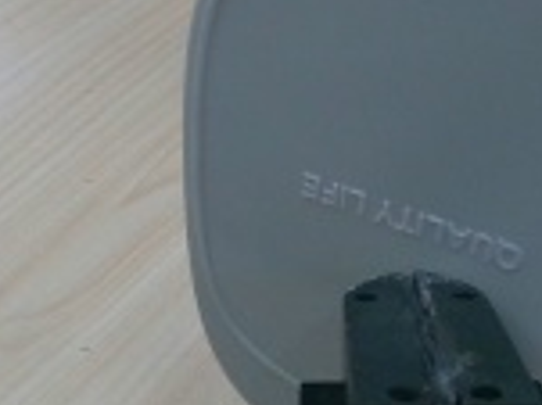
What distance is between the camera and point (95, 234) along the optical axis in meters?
0.313

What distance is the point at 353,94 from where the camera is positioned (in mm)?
109

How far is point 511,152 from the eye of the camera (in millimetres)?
95

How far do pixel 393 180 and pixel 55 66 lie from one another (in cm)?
32.2

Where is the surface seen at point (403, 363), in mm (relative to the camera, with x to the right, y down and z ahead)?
(15, 18, 86)

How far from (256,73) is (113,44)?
309 mm

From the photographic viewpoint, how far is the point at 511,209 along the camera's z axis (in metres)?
0.098

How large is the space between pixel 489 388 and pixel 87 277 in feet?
0.775

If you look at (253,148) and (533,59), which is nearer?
(533,59)

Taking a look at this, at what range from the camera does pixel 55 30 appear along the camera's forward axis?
43.0cm

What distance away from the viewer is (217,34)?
0.124 meters

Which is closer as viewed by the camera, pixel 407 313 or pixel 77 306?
pixel 407 313

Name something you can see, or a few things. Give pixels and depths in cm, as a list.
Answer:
- grey lid (468, 123): 9.7 cm

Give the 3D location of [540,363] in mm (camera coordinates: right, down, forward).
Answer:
(38, 23, 105)

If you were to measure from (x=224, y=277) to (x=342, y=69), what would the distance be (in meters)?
0.057

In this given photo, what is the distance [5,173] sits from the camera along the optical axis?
13.61 inches

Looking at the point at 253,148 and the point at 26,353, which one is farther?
the point at 26,353

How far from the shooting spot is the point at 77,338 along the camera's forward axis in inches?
10.87
